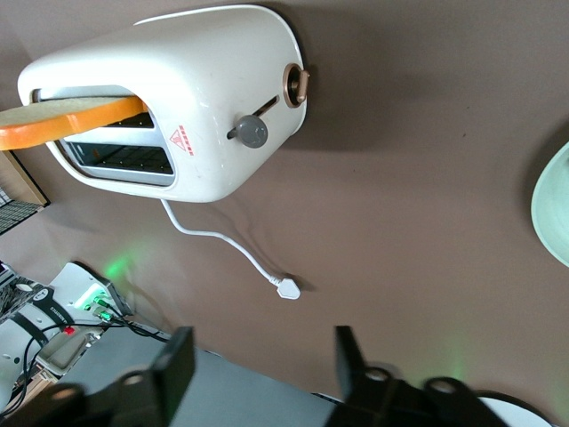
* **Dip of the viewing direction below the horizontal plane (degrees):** 43 degrees
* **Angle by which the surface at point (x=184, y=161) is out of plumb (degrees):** 87 degrees
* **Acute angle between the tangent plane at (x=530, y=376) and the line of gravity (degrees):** 90 degrees
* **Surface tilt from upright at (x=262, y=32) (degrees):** 2 degrees
